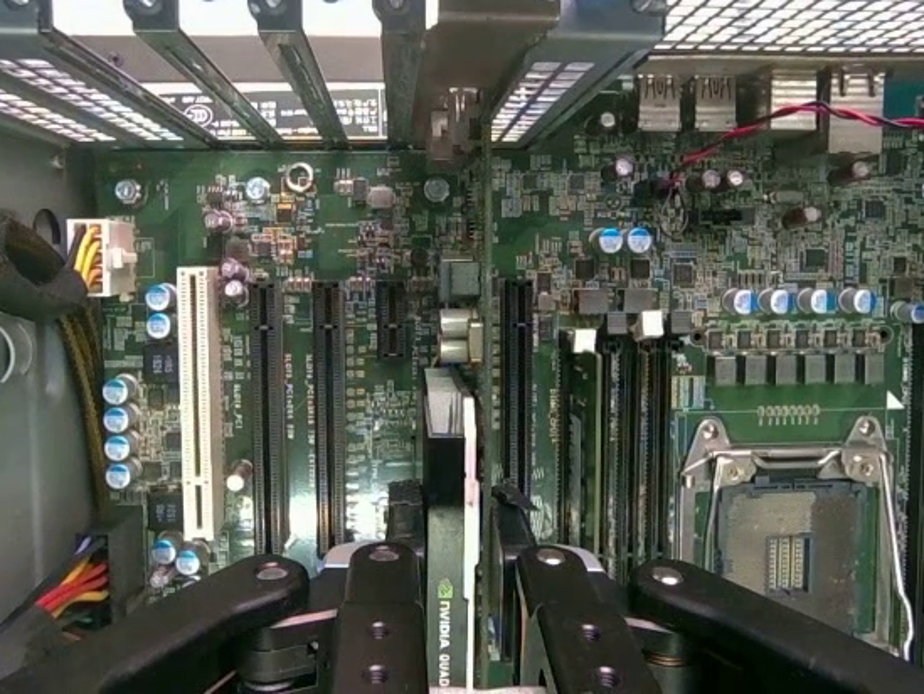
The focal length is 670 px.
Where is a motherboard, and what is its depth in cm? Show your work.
Pixel: (679, 344)
Edges: (105, 330), (911, 393)
Span in the image = sqrt((911 - 105)^2 + (393 - 330)^2) = 808 px
Real span: about 27.4 cm
Distance from the camera = focal length * real span / span in the image = 670 * 27.4 / 808 = 22.7 cm
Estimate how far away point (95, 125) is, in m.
0.178
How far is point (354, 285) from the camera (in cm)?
21.9
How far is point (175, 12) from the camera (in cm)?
10.8
